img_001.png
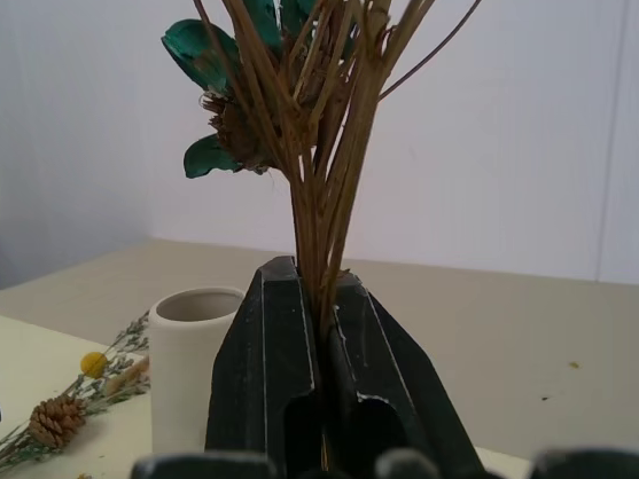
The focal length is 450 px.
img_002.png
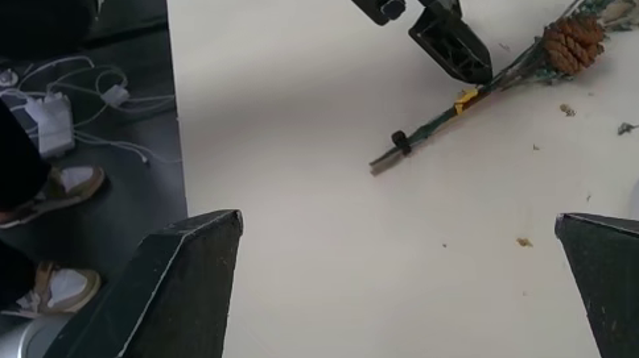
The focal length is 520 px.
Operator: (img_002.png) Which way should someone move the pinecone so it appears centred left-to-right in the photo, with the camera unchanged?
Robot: Left.
